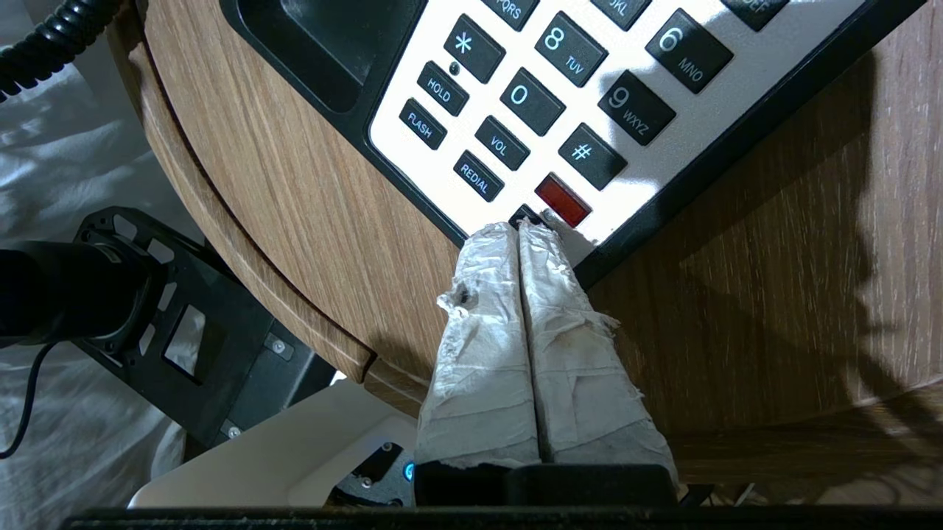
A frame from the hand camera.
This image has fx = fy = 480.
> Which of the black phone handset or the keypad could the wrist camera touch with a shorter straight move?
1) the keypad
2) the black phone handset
1)
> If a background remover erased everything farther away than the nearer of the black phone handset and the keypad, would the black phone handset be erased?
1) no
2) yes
2)
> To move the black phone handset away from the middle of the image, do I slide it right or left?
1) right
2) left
2)
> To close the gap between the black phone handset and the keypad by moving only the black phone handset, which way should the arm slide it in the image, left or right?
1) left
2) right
2)
